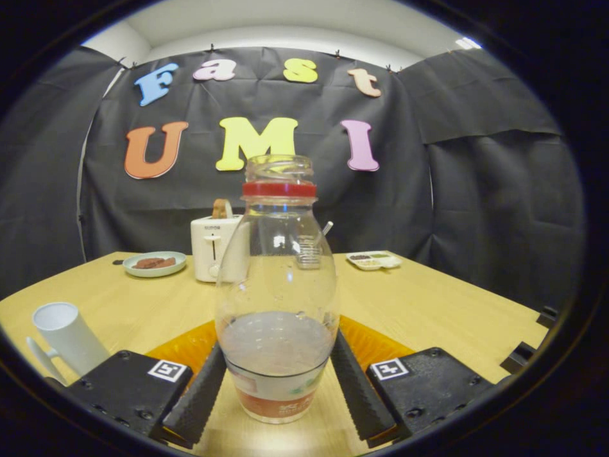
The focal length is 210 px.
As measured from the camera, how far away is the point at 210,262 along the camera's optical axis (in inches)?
15.51

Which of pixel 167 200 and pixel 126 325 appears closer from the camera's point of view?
pixel 126 325

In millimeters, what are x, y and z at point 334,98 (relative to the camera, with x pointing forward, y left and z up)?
(825, -166, 717)

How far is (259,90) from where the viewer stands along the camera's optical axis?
75.7 cm

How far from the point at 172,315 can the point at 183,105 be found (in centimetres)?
97.4

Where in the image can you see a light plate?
(154, 264)

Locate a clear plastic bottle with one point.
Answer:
(278, 280)

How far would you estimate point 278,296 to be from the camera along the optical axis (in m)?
0.081

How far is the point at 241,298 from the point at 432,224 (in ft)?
3.586

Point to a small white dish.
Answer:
(374, 260)

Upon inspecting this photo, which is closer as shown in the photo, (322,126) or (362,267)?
(362,267)

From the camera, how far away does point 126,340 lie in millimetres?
160

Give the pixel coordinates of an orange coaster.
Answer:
[375,347]

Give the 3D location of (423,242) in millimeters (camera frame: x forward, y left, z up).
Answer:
(928, -598, -75)

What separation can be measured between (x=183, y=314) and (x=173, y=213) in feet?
1.861

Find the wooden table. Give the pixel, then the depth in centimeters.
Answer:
[439,305], 31.1 centimeters

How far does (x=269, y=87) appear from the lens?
76.5 centimetres

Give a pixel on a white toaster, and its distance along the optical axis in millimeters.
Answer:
[212, 248], 390 millimeters

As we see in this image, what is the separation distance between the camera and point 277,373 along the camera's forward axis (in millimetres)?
75

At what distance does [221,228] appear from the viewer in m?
0.393

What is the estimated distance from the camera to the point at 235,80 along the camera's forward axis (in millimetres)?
729

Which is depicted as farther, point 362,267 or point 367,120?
point 367,120
